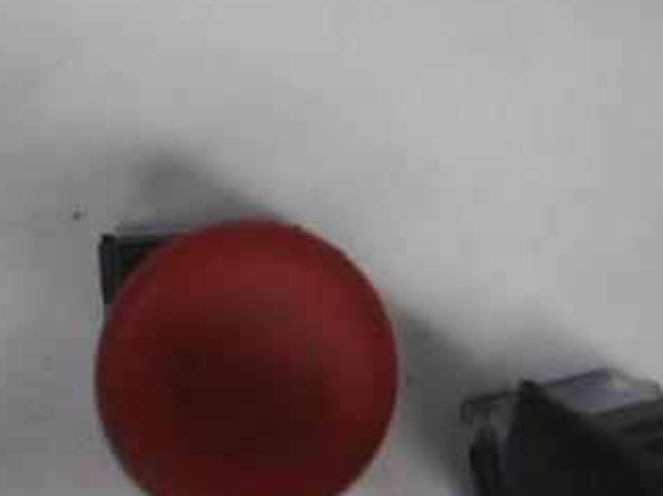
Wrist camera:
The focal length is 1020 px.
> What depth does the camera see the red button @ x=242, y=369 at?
0.127 m.
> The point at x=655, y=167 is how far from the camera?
0.219 m.
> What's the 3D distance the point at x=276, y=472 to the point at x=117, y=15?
0.103 m.
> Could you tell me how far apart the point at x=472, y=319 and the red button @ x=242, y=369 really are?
0.095 m.
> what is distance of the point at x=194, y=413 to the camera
0.126 m.
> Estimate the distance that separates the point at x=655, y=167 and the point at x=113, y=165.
0.112 m.
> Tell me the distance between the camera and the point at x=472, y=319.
0.213 m.
